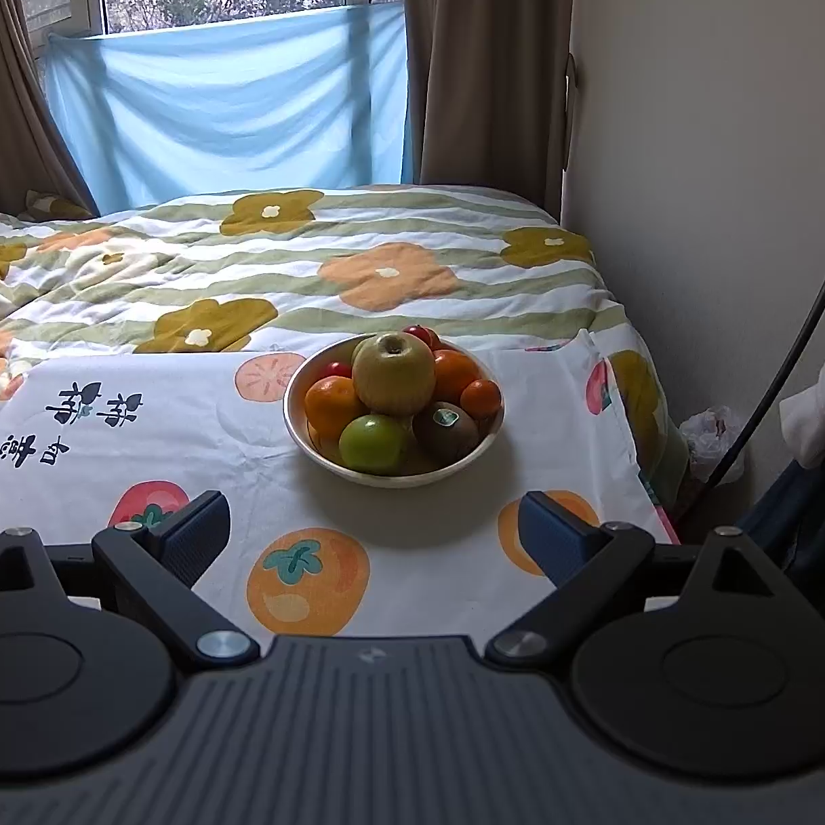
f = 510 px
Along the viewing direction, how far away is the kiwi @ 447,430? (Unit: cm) approximately 41.8 cm
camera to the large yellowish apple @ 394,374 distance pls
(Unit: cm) approximately 40.9 cm
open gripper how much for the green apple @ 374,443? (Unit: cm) approximately 5.6 cm
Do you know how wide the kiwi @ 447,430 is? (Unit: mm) approximately 48 mm
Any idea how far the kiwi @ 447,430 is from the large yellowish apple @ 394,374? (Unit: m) approximately 0.064 m
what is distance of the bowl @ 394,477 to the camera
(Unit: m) approximately 0.413 m
